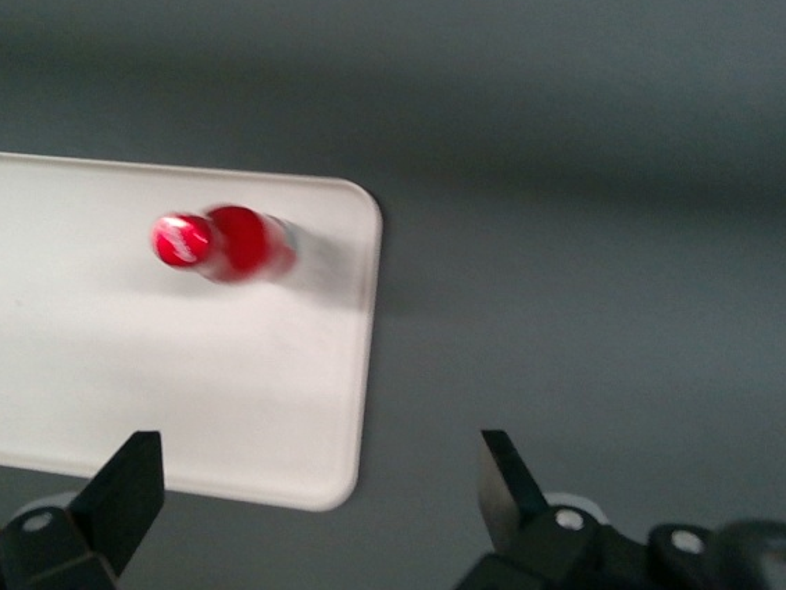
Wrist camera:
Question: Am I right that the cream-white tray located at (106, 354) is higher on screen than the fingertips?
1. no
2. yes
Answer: 2

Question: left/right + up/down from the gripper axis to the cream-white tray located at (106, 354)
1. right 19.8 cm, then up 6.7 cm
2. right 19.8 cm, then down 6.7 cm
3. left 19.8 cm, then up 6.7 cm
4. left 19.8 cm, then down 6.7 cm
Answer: 4

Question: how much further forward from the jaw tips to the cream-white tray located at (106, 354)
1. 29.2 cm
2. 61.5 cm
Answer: 1

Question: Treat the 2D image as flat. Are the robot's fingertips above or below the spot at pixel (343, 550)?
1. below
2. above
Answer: 2

